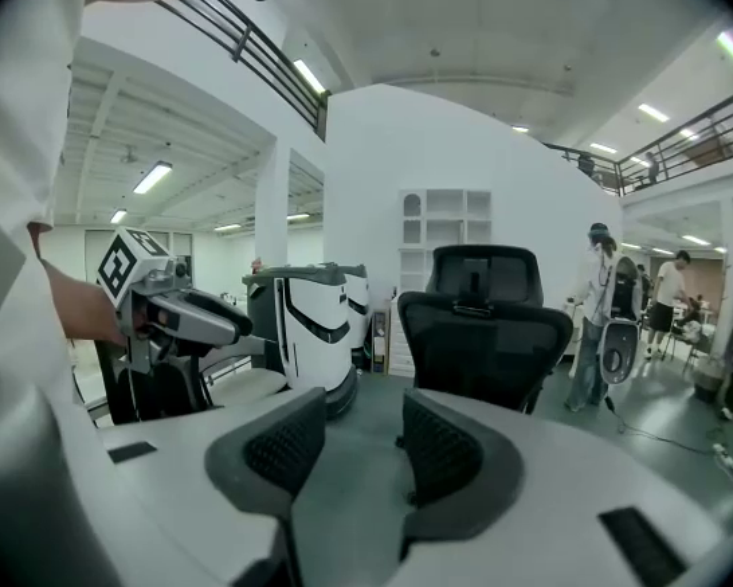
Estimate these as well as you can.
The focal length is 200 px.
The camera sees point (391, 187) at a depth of 205 cm.
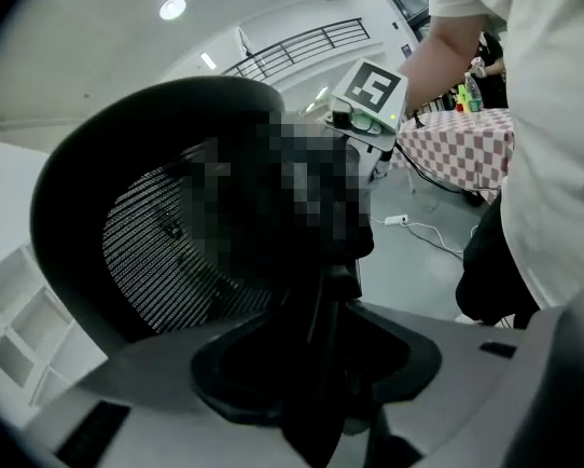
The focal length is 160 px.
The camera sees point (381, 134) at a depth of 18 cm.
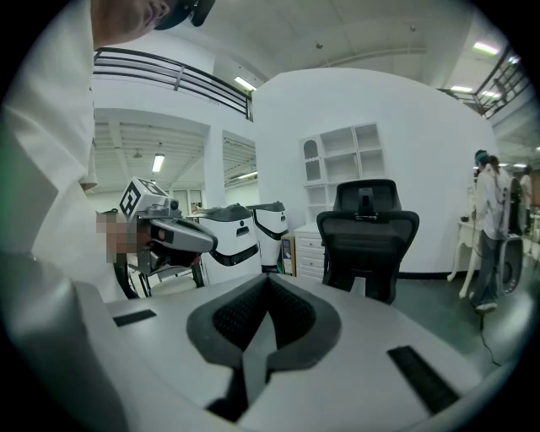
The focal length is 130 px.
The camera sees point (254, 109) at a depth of 212 cm.
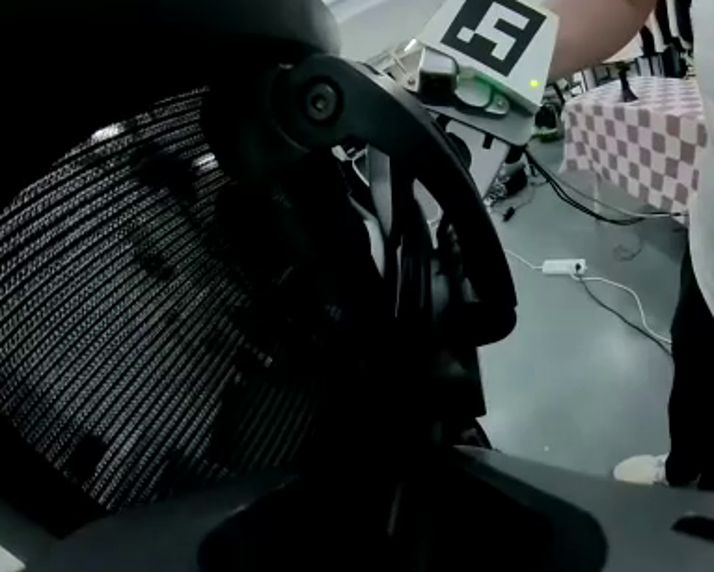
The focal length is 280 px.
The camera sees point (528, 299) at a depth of 115 cm.
